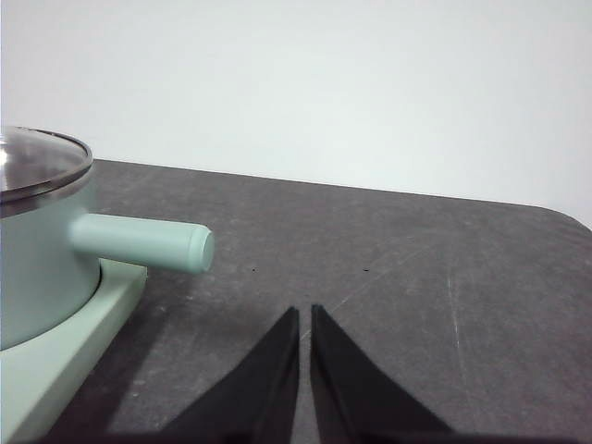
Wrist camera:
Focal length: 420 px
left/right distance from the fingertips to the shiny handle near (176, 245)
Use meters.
Just about 0.076 meters left.
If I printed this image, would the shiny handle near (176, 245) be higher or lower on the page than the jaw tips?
The shiny handle near (176, 245) is higher in the image.
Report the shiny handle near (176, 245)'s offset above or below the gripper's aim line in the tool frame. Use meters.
The gripper should go 0.031 meters down.
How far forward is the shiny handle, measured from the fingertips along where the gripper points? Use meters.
The shiny handle is 0.121 meters ahead.
